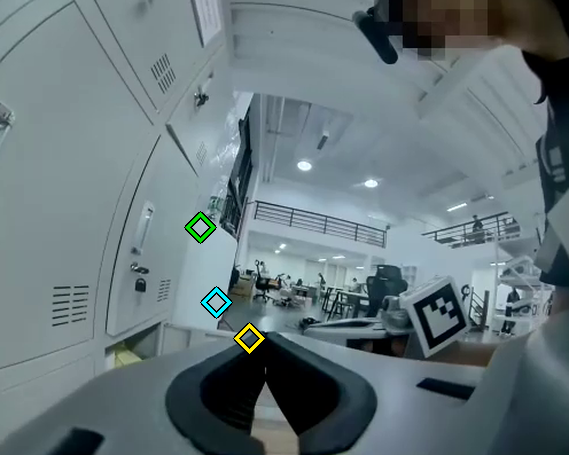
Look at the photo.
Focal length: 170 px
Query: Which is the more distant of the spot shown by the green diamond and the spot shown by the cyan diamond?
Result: The spot shown by the cyan diamond
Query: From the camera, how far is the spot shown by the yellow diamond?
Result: Around 85 mm
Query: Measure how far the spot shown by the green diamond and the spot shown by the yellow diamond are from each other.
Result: Around 561 mm
